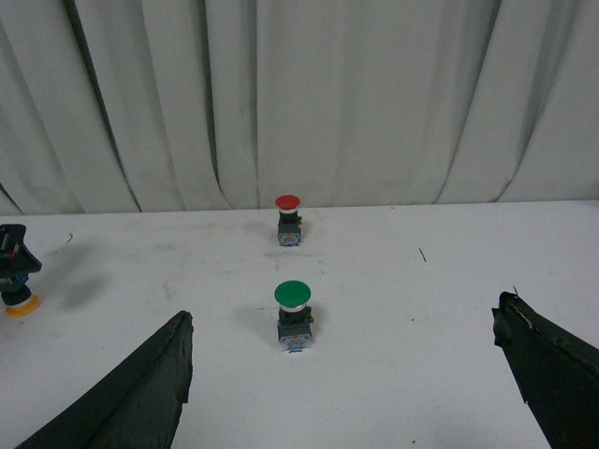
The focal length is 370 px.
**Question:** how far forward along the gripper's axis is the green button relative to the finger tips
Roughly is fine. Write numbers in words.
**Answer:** twenty-three centimetres

